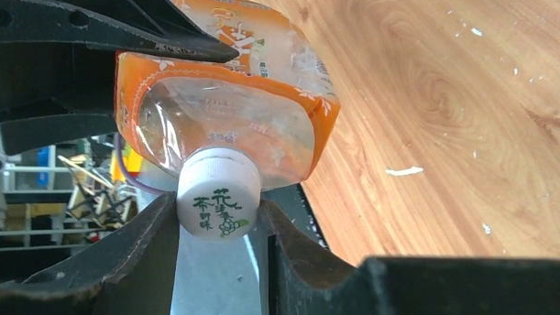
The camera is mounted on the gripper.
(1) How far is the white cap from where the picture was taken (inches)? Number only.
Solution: 5.2
